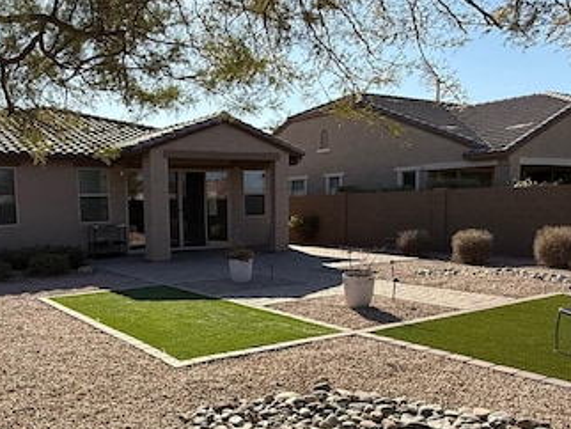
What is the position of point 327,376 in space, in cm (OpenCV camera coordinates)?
(42, 167, 587)

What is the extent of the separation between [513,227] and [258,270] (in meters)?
7.73

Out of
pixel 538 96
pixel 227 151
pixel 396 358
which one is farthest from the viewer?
pixel 538 96

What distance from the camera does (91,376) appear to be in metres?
5.62

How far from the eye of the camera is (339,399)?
515cm

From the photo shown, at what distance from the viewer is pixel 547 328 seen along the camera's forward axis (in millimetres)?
8244

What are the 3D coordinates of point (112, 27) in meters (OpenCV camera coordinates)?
(-1.55, -1.65, 5.17)

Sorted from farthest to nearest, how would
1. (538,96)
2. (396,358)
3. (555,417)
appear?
(538,96) > (396,358) > (555,417)

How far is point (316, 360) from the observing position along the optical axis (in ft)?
21.0

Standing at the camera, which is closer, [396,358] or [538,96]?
[396,358]

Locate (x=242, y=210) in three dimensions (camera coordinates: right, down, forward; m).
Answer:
(-1.48, -0.11, 19.01)

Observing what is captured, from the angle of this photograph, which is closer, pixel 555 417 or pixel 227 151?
pixel 555 417

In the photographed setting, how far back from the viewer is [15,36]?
5.28m

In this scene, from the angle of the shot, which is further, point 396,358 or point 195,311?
point 195,311

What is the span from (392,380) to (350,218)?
15824 mm

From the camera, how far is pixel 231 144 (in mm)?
16777

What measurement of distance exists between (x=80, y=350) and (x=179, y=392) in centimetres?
206

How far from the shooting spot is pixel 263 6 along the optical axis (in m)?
5.22

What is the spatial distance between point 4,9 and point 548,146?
22324 mm

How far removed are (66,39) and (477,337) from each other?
599 centimetres

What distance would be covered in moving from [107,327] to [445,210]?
44.0ft

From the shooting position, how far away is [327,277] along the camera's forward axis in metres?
13.2

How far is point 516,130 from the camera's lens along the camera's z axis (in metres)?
24.0
